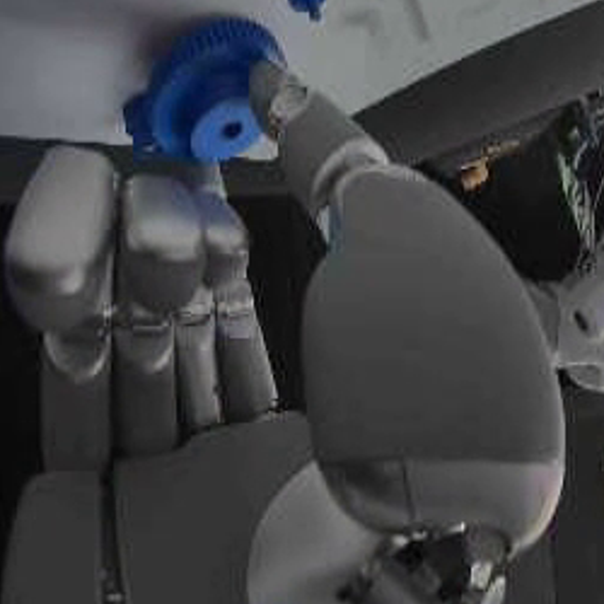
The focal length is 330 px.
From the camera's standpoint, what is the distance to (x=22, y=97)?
0.086 meters

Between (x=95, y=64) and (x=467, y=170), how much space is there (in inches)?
78.97

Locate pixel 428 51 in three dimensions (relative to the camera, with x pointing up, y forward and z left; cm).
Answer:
(11.7, 16.4, -8.0)

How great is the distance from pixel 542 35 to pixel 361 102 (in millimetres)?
156

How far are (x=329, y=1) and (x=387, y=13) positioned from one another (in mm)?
34

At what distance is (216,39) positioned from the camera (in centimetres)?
9.4

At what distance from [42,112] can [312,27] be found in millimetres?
122

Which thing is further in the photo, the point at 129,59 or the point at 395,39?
the point at 395,39

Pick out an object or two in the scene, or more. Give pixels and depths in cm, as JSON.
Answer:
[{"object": "blue gear", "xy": [204, 100], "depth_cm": 10.6}]

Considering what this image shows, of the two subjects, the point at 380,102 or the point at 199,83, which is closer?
the point at 199,83

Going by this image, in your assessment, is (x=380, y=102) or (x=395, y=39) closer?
(x=395, y=39)

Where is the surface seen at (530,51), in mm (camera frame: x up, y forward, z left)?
(156, 199, -196)

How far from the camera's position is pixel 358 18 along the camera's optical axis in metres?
0.119

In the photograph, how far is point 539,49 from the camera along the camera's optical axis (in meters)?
0.199

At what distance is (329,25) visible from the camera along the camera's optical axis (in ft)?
0.392

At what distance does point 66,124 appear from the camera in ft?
0.380

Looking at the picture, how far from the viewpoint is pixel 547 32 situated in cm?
17.2

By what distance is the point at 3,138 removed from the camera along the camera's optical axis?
109mm
